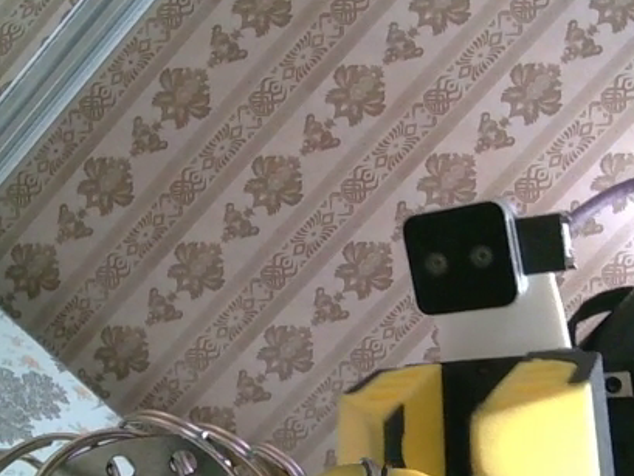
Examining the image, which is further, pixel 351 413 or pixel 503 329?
pixel 503 329

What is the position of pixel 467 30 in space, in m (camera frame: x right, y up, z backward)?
(0.165, 0.227, -0.666)

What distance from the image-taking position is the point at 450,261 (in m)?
0.231

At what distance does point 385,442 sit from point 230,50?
0.613 metres

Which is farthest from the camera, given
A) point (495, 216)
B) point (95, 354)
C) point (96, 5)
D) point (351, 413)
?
point (95, 354)

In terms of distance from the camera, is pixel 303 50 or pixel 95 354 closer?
pixel 303 50

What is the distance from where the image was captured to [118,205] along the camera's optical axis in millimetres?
719

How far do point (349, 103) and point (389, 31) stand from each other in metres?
0.089

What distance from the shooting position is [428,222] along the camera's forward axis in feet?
0.767

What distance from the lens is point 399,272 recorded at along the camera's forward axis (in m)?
0.688

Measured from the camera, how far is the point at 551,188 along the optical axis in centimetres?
66.5

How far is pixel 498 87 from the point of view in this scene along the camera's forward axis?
0.666m

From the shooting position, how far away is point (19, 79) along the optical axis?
0.692 metres

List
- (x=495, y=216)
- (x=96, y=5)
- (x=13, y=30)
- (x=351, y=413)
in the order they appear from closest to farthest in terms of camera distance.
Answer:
(x=351, y=413) → (x=495, y=216) → (x=13, y=30) → (x=96, y=5)

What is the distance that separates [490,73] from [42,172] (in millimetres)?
523

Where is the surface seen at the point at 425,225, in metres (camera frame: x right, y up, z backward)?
(0.043, 0.005, -0.235)

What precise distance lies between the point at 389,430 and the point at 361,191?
544mm

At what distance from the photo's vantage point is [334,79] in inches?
26.94

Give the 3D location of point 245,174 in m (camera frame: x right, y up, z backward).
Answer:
(-0.080, 0.071, -0.701)

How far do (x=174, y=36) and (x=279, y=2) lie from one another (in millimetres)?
124

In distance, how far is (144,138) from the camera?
711 mm

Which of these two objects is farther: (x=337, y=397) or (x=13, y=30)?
(x=337, y=397)

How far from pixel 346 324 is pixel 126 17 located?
419mm
